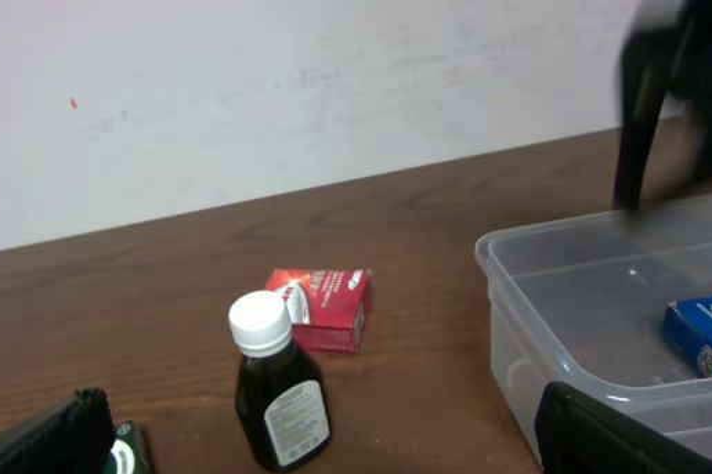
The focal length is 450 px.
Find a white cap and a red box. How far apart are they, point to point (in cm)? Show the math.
White cap: at (259, 313), depth ≈ 22.1 cm
Red box: at (326, 295), depth ≈ 35.0 cm
Difference in the image plane ≈ 3.7 cm
Depth difference = 35.0 − 22.1 = 12.9 cm
Distance = √(difference in the image plane² + depth difference²) = √(3.7² + 12.9²) = 13.4 cm
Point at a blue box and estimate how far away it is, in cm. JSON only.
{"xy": [707, 324], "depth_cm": 26.6}
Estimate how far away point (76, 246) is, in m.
0.580
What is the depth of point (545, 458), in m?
0.092
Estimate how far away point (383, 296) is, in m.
0.393
